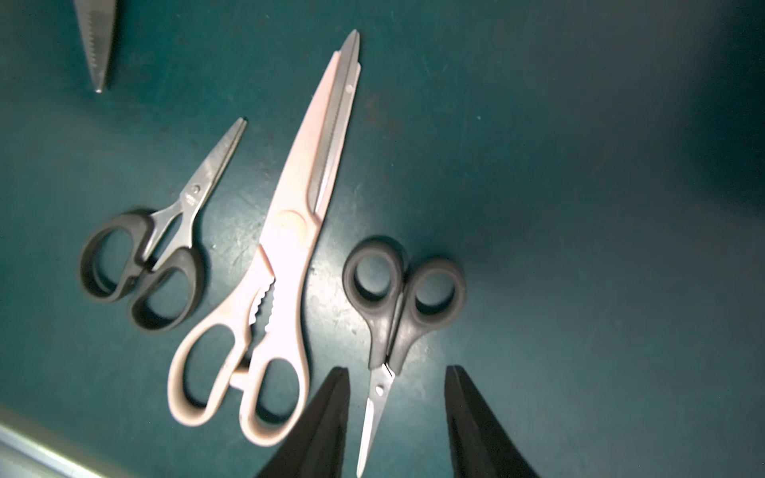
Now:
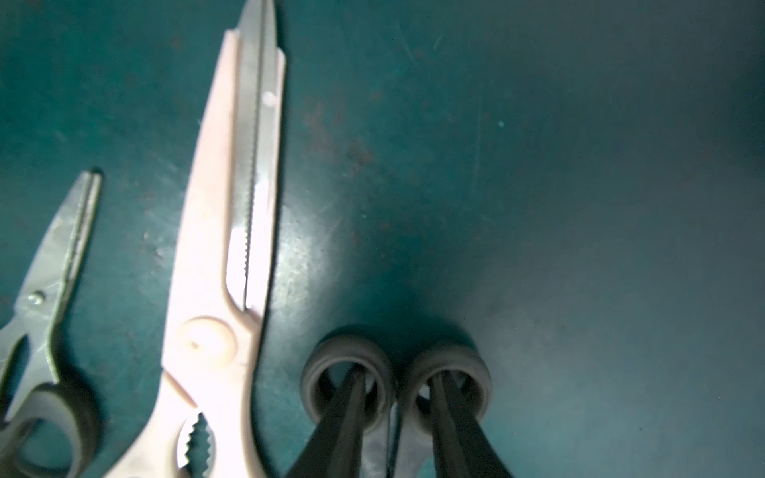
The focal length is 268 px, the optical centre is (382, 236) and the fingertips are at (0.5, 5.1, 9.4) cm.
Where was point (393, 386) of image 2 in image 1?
[400, 279]
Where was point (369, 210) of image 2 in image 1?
[396, 161]
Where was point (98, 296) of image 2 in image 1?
[225, 197]
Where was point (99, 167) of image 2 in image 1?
[247, 117]
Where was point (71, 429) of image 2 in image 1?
[192, 279]
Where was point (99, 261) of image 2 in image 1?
[231, 174]
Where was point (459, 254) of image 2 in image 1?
[450, 197]
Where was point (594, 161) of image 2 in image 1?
[536, 145]
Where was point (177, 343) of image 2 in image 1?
[272, 224]
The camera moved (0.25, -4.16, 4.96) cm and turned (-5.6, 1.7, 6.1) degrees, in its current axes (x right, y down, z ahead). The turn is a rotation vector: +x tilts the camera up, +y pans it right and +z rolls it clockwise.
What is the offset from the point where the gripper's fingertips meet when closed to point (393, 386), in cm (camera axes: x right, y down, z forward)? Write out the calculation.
Match in image 1: (400, 279)
Lens distortion: small
Without the rotation = (400, 279) rotated by (5.6, -1.7, -6.1) degrees = (395, 251)
Parallax in y = 251 - 386 = -135 px
Pixels from centre = 251 - 236 = 15 px
Depth = (focal length * move down - pixels from centre * move ahead) / parallax = (268 * (-4.16) - 15 * 4.96) / (-135) = (-1114.88 - 74.4) / (-135) = -1189.28 / (-135) = 8.8 cm
Right of the camera ≈ 0.4 cm
Down from the camera ≈ 4.5 cm
Offset = (right, down, depth) - fingertips = (0.4, 4.5, 8.8) - (0.5, 5.1, 9.4) = (-0.1, -0.6, -0.6) cm
Would the fingertips close on that exact spot? yes
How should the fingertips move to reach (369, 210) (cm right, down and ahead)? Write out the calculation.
Match in image 1: (396, 161)
Lens distortion: small, but non-square pixels can throw off triangulation
Estimated depth ≈ 8.3 cm
Right of the camera = (x - centre x) * depth / focal length = (369 - 382) * 8.3 / 268 = -0.4 cm
Down from the camera = (y - centre y) * depth / focal length = (210 - 236) * 8.3 / 268 = -0.8 cm
Offset = (right, down, depth) - fingertips = (-0.4, -0.8, 8.3) - (0.5, 5.1, 9.4) = (-0.9, -5.9, -1.1) cm
Would the fingertips close on that exact spot? no
